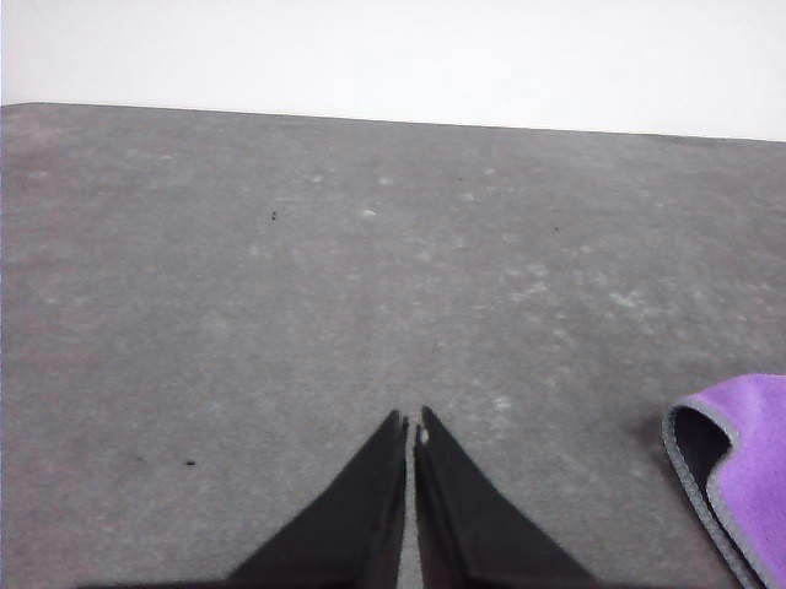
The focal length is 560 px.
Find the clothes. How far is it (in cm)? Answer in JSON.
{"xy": [737, 473], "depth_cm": 24.0}
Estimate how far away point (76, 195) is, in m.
0.461
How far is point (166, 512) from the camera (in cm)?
22.9
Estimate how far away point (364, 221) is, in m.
0.464
